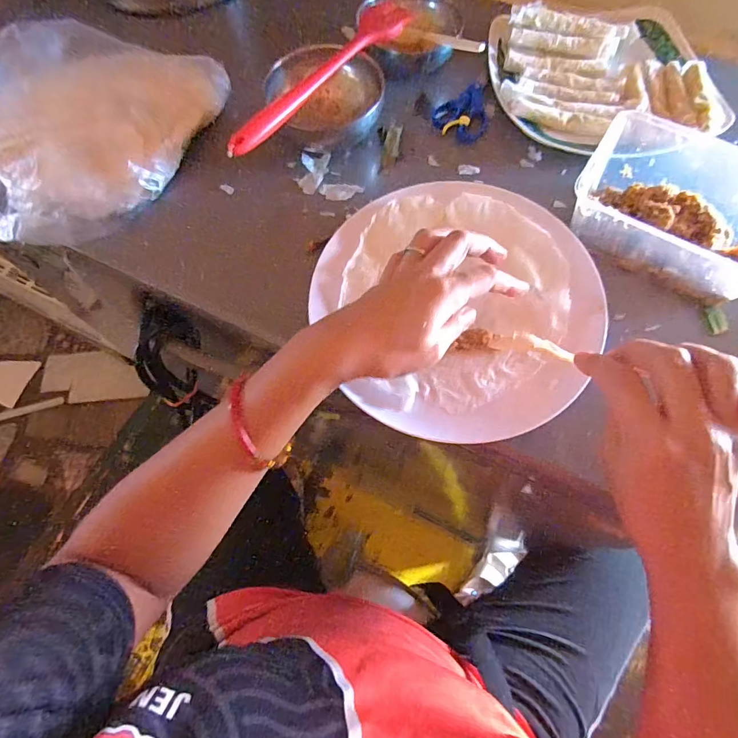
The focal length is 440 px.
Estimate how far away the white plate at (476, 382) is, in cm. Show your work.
Endpoints: (307, 313), (607, 313)
Real size ≈ 25.5 cm
Size in the image = 607 - 307 = 300 px
Distance = focal length * real size / size in the image = 440 * 25.5 / 300 = 37.4 cm
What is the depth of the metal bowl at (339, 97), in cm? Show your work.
Endpoints: (264, 97), (384, 97)
Real size ≈ 12.3 cm
Size in the image = 384 - 264 = 120 px
Distance = focal length * real size / size in the image = 440 * 12.3 / 120 = 45.1 cm
